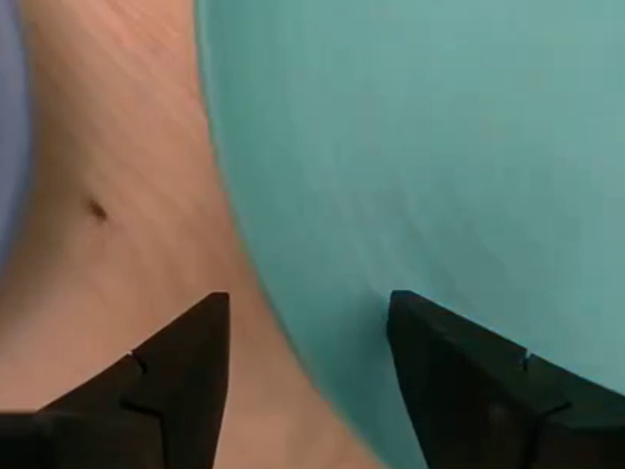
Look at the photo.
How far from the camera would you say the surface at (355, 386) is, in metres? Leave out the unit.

0.113

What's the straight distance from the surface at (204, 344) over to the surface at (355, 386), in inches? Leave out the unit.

1.9

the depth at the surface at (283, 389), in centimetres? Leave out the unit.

12.3

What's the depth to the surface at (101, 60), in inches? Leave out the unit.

4.3

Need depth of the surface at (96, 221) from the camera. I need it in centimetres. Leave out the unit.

11.5

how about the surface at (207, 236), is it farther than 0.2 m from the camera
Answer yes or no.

no

